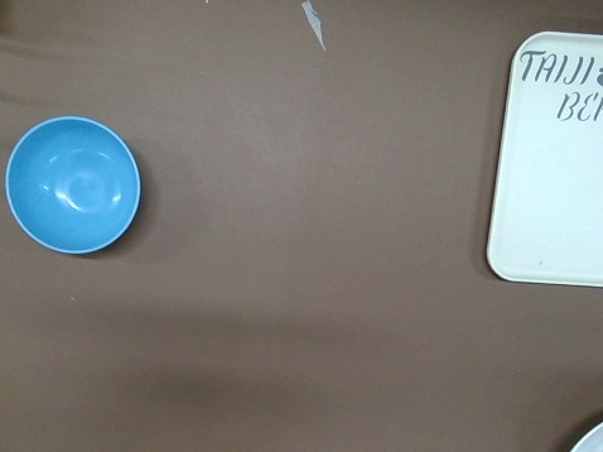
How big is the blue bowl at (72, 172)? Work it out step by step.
Physical span ≈ 13.5 cm
Edge pixels: (73, 116), (73, 253)
Span in pixels = 253 - 116 = 137 px
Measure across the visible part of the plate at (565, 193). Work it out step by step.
Physical span ≈ 26.5 cm
Edge pixels: (561, 282), (576, 34)
Span in pixels = √((576 - 561)² + (282 - 34)²) = 248 px
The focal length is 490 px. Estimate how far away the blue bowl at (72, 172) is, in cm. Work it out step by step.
Depth = focal length · physical span / span in pixels = 490 · 13.5 / 137 = 48.3 cm
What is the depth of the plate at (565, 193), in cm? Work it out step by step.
Depth = focal length · physical span / span in pixels = 490 · 26.5 / 248 = 52.4 cm
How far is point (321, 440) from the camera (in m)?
0.576
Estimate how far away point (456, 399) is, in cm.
57.0
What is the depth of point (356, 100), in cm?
52.5
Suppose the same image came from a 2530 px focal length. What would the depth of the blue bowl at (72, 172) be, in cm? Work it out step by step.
Depth = focal length · physical span / span in pixels = 2530 · 13.5 / 137 = 249.3 cm
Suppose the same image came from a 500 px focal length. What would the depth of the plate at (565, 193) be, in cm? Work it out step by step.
Depth = focal length · physical span / span in pixels = 500 · 26.5 / 248 = 53.4 cm
